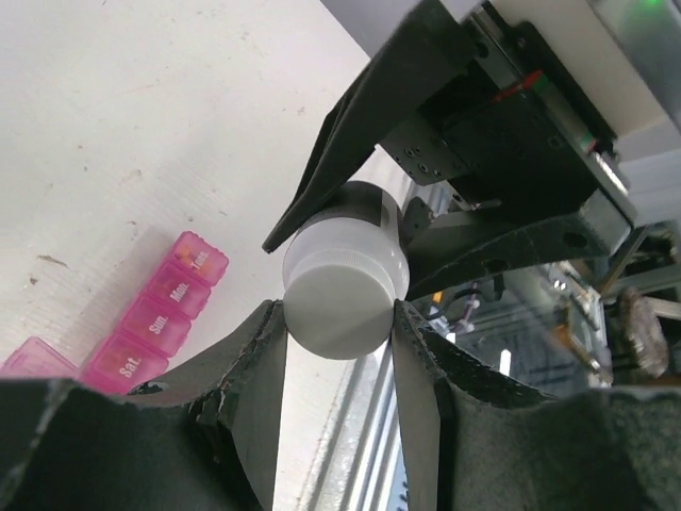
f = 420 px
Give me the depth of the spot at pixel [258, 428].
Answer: Its depth is about 8.8 cm.
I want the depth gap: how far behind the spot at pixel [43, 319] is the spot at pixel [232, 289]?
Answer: Roughly 8.7 cm.
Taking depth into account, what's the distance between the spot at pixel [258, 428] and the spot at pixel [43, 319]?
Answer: Roughly 22.0 cm.
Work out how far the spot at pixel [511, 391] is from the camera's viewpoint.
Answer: That's 7.1 cm.
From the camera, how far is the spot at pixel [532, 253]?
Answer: 15.4 cm.
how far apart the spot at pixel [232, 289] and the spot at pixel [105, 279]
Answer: Straight line: 9.0 cm.
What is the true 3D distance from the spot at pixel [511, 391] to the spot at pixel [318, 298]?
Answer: Approximately 7.8 cm.
